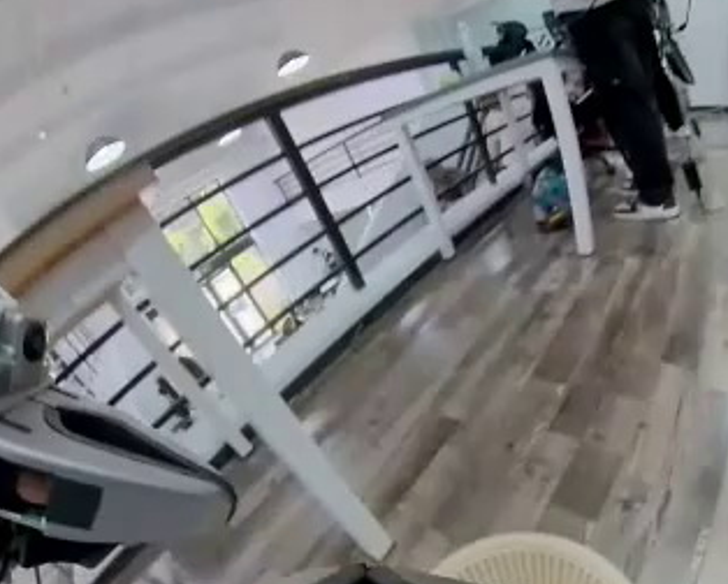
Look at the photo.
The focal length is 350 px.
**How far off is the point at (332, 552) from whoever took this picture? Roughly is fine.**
63 cm.

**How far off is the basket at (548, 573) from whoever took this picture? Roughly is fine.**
28 cm.

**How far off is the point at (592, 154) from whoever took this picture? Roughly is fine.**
237 cm.

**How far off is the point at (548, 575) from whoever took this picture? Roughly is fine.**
28 cm.

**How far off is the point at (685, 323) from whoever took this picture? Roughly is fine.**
78 cm.

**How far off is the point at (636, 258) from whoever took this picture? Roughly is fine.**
114 cm.

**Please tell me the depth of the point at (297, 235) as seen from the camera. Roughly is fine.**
150 cm.

